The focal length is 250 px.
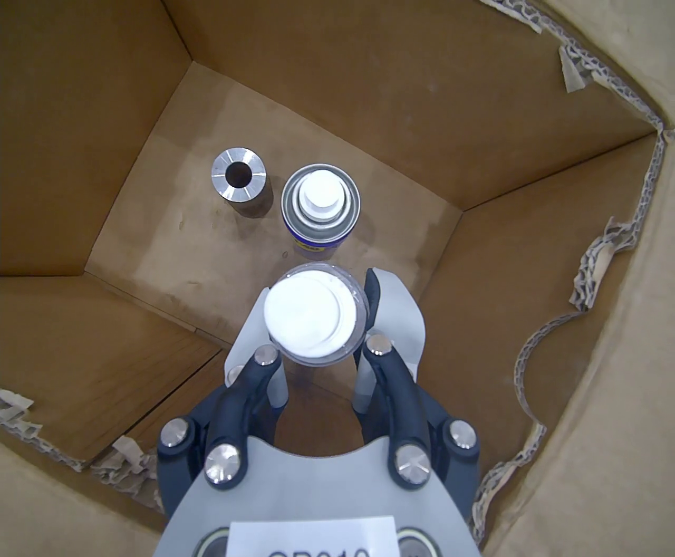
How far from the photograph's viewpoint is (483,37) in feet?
0.326

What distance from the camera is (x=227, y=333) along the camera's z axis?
0.233 m

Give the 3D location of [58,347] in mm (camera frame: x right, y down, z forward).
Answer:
(-145, 37, 132)

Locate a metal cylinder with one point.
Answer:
[240, 181]

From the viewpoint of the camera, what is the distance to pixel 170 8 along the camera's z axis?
16.7 centimetres

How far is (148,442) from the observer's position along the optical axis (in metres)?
0.112

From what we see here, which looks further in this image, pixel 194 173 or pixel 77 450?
pixel 194 173

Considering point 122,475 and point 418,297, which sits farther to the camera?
point 418,297

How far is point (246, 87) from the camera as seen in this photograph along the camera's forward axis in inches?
8.82

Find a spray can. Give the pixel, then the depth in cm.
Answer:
[321, 211], 12.5 cm

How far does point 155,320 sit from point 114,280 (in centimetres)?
5.7

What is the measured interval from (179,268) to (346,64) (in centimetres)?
20.6

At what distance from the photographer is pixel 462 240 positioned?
0.225 m

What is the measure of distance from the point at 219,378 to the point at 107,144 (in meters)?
0.200

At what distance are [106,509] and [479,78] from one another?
0.239m

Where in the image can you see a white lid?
[311, 317]

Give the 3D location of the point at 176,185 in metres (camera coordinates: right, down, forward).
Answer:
(-0.134, -0.083, 0.226)

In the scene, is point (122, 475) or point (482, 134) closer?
point (122, 475)

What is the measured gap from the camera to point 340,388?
246mm

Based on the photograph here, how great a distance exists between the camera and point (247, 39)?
0.168 m
